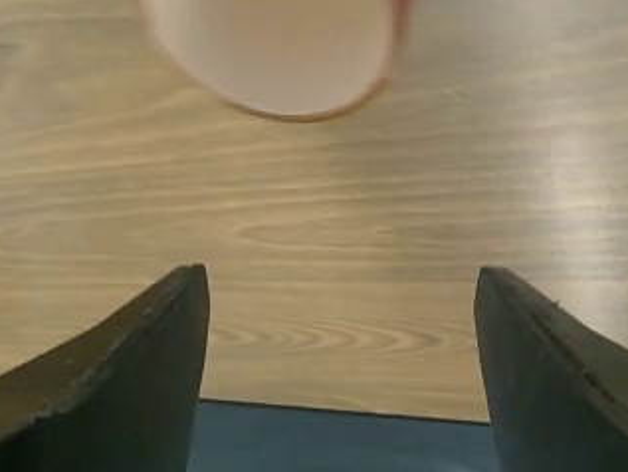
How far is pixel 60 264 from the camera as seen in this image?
0.352 m

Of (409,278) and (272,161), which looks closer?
(272,161)

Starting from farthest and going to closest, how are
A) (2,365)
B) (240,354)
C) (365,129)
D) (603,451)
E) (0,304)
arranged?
(2,365) → (0,304) → (240,354) → (365,129) → (603,451)

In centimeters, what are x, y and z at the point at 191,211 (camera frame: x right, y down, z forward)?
(-4.8, -1.0, 30.4)

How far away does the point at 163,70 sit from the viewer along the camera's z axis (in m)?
0.261

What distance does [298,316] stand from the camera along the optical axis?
0.330 meters

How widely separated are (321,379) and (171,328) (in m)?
0.248

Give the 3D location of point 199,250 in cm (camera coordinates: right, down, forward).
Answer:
(-4.7, 0.6, 31.9)

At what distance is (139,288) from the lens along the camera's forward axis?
1.142 feet

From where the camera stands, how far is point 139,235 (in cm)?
32.2

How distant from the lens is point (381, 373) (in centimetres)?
34.1

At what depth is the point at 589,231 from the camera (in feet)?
0.840

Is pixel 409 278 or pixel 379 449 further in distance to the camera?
pixel 379 449

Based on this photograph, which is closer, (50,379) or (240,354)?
(50,379)

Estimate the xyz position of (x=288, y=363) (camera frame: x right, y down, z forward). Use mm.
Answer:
(-12, 58, 356)

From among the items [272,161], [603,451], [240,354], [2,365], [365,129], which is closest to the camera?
[603,451]

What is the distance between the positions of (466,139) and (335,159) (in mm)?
46

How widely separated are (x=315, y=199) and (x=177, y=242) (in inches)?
2.77

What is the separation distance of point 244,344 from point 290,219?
0.283ft

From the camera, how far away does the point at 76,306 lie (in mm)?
371

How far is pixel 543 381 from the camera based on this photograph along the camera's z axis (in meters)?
0.097

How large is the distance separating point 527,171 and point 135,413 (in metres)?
0.180

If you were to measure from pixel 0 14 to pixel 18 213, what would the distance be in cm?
9.9
